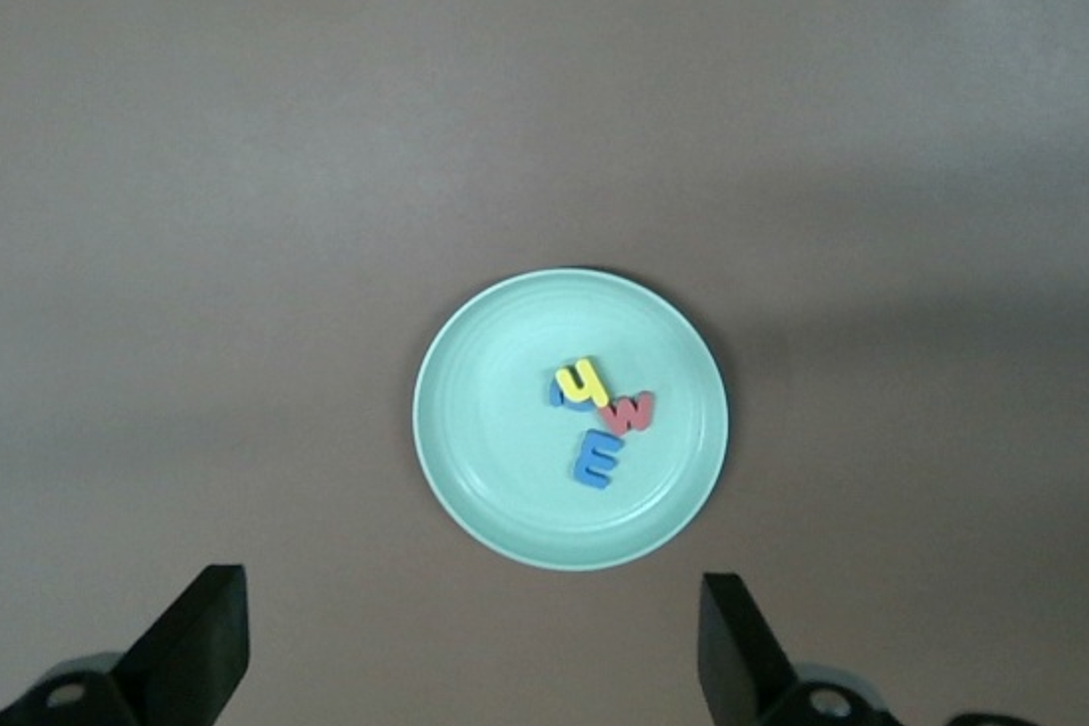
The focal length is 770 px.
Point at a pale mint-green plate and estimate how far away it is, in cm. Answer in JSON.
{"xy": [498, 449], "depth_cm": 51.9}
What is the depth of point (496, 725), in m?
0.560
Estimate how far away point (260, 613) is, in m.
0.565
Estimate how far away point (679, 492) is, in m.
0.497
